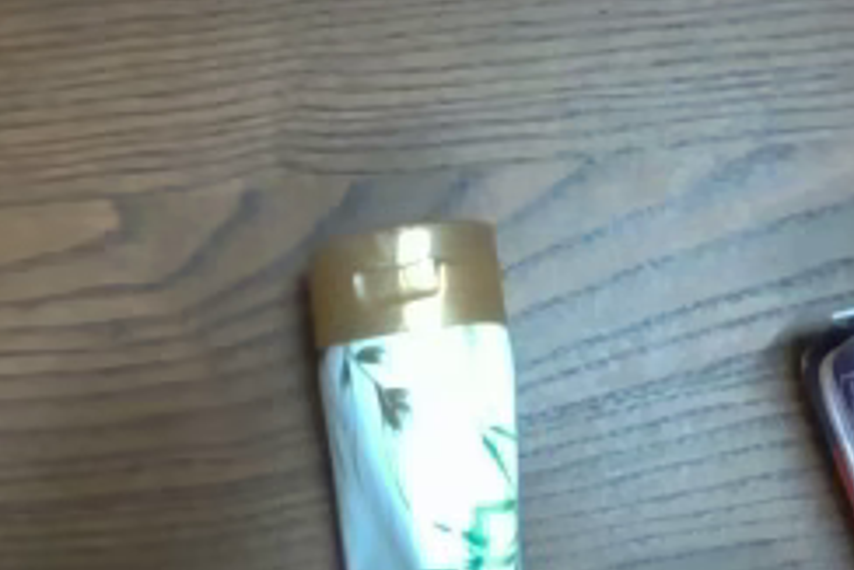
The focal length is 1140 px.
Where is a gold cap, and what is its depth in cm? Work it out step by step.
Position in the image: (404, 278)
Endpoints: (312, 293), (499, 266)
Span in the image = sqrt((499 - 312)^2 + (293 - 266)^2) = 189 px
Physical span: about 4.6 cm
Distance = focal length * physical span / span in the image = 1140 * 4.6 / 189 = 27.7 cm
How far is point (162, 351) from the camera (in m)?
0.318
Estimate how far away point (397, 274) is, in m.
0.268
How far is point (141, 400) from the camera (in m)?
0.317
